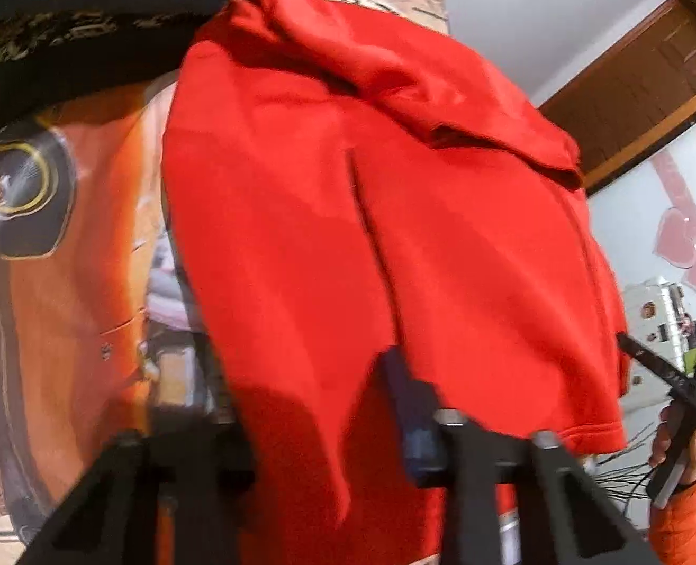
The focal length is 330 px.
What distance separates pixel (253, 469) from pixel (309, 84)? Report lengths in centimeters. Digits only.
23.2
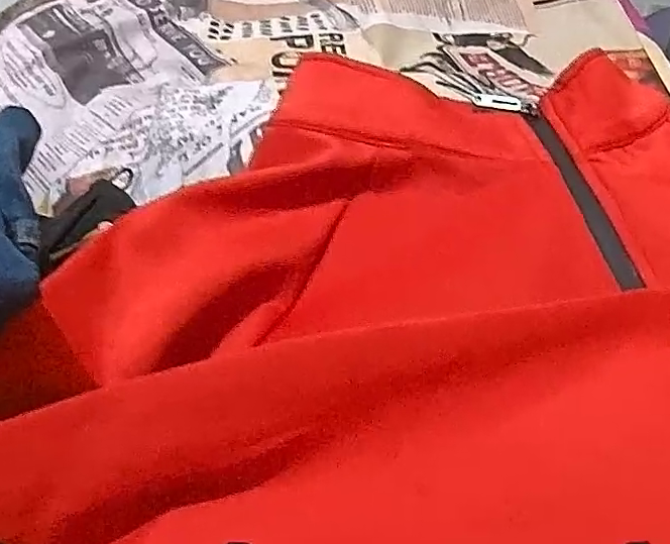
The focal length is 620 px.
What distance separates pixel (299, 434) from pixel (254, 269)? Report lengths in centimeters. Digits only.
7.9
